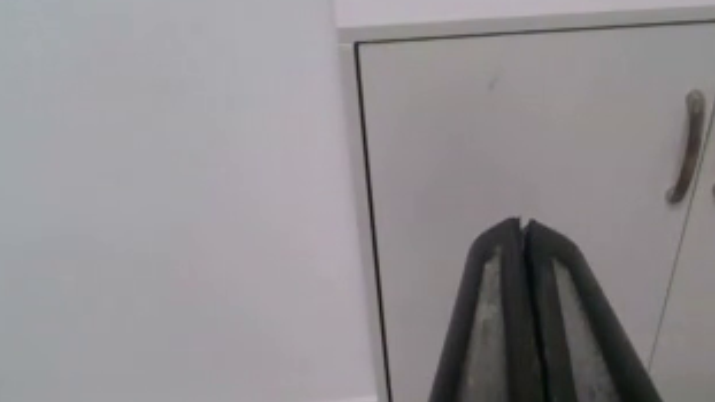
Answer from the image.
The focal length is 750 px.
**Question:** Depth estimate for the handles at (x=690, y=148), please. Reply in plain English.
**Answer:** The handles at (x=690, y=148) is at a depth of 60.1 cm.

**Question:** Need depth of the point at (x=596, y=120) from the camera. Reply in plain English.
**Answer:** In camera coordinates, the point at (x=596, y=120) has a depth of 58.6 cm.

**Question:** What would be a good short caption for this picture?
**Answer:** Gripper facing a white cabinet

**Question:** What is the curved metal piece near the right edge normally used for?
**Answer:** Pulling a door open

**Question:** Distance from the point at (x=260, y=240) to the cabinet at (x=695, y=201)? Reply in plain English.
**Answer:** The point at (x=260, y=240) lies at a distance from the cabinet at (x=695, y=201) of about 59.4 cm.

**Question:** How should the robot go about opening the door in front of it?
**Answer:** Grip the handle firmly and pull gently, letting the arm follow the door's swing.

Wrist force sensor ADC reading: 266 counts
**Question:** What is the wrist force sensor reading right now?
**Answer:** The wrist force sensor reads 266 counts.

